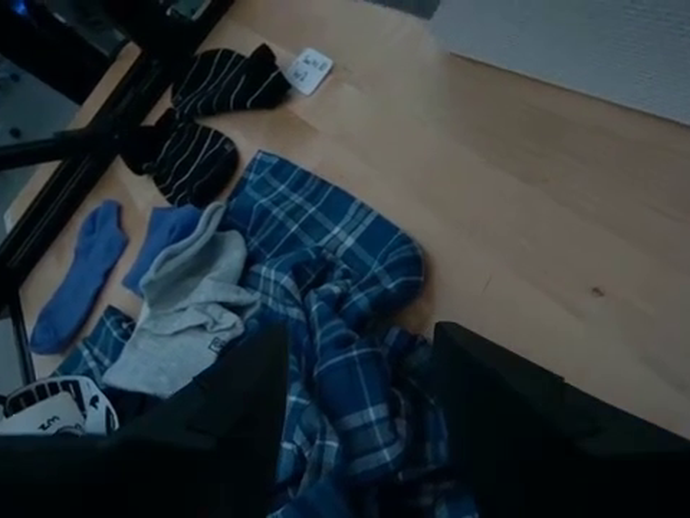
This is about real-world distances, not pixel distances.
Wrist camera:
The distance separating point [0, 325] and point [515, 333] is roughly 24.2 inches.
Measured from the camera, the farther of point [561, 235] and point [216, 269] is point [216, 269].
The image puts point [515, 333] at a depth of 9.6 inches.
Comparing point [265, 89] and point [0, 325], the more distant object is point [0, 325].
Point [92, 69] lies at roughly 34.3 inches from the camera.
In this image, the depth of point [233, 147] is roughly 16.4 inches.
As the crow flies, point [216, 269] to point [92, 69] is 30.8 inches.
